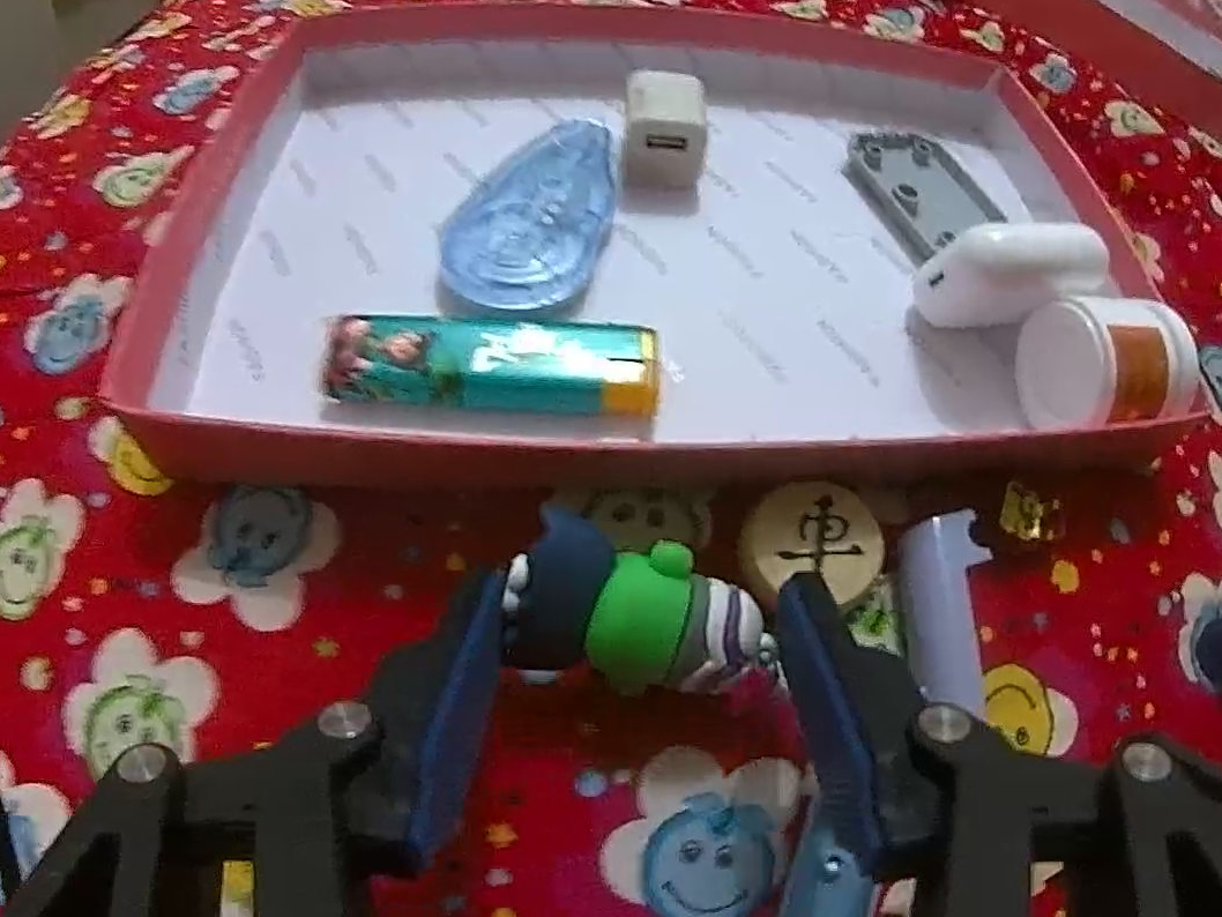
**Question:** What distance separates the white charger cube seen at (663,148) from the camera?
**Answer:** 202mm

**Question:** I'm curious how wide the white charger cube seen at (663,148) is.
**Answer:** 24mm

